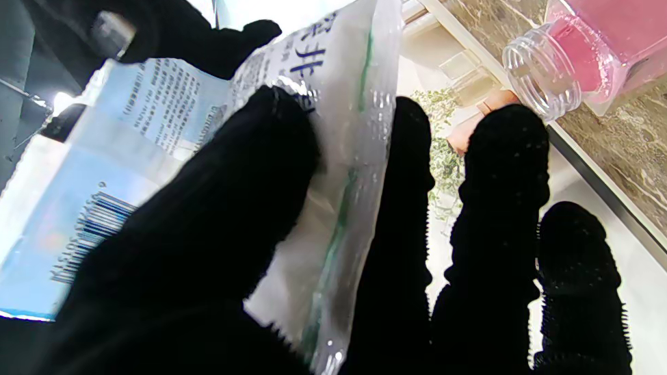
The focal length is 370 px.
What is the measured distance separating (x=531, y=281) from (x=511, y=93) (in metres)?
0.702

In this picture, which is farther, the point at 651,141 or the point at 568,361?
the point at 651,141

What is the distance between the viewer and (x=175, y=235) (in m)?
0.064

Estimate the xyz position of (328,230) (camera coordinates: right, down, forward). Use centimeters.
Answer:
(-0.1, 1.0, 8.9)

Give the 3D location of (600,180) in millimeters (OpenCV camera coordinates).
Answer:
(384, -9, 506)

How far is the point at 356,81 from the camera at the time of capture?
0.296 ft

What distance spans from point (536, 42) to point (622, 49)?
37 mm

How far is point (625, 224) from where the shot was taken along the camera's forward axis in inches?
20.47

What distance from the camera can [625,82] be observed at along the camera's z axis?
0.533ft

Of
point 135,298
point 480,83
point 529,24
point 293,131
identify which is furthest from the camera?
point 480,83

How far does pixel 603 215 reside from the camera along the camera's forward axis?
0.545 meters

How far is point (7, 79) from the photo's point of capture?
9.401ft

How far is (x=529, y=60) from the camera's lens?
0.602 ft

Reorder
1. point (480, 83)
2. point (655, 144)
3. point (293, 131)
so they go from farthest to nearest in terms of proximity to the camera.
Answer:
point (480, 83) > point (655, 144) > point (293, 131)

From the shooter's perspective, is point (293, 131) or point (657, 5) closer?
point (293, 131)

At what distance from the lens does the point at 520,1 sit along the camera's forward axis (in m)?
0.430

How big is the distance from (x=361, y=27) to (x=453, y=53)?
82.9cm

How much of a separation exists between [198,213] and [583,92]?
189mm

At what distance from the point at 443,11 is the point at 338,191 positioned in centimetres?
78.9

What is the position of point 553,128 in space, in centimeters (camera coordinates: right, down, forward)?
(34.9, -9.3, 56.5)

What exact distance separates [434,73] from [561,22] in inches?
27.89

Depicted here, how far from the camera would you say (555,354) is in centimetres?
9.9

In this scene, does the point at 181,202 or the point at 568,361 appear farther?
the point at 568,361
